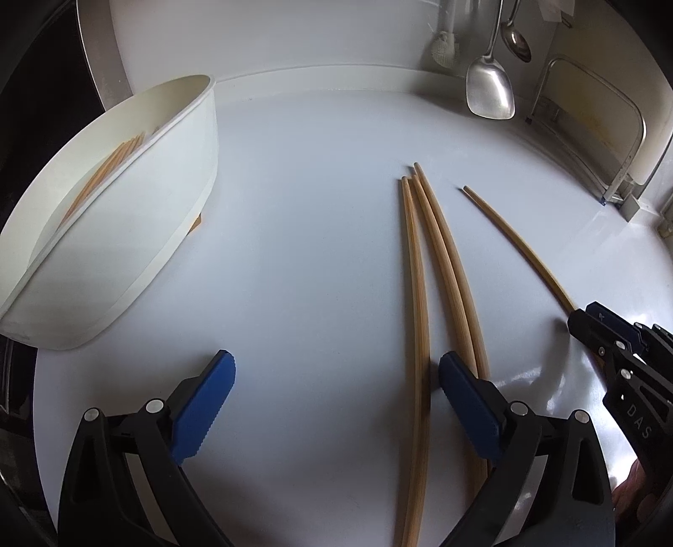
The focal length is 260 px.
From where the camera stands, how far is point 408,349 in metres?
0.120

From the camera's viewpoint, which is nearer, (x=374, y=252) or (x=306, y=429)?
(x=306, y=429)

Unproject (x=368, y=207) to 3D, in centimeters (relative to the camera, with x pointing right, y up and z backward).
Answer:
(2.2, 4.9, -16.8)

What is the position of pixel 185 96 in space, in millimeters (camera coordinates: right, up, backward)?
(-154, 188, -179)

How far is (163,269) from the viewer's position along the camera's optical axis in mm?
144

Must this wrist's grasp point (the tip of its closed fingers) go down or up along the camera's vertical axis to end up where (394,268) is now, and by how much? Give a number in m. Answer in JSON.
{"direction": "up", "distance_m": 0.042}

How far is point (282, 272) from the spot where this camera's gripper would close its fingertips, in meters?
0.051

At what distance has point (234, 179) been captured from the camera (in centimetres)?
18.8

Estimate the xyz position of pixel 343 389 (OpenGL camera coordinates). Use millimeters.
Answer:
(3, -49, -110)

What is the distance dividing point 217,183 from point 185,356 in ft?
0.460

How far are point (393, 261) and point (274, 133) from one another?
186 mm

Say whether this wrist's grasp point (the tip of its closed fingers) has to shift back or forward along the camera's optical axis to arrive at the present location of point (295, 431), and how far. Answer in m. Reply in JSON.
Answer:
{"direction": "back", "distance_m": 0.031}

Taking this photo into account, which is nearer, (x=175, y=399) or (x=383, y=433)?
(x=175, y=399)

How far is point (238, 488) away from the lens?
83 millimetres

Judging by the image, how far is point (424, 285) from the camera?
0.137 m

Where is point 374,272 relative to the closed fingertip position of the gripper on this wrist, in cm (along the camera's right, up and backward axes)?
(2.1, 3.9, -1.1)

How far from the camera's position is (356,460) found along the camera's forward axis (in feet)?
0.305

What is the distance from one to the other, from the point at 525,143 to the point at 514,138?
0.061ft

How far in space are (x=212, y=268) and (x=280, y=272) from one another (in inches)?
1.73

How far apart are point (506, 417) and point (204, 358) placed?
13.4 cm

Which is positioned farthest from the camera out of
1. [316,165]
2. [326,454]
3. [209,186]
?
[316,165]

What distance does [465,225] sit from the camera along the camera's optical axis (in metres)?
0.162

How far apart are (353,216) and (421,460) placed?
0.144m

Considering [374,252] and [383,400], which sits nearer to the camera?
[383,400]

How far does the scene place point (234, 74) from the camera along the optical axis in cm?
26.1

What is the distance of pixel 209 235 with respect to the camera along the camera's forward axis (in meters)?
0.157

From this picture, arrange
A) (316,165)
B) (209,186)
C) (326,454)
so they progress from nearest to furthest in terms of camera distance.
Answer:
(326,454) → (209,186) → (316,165)
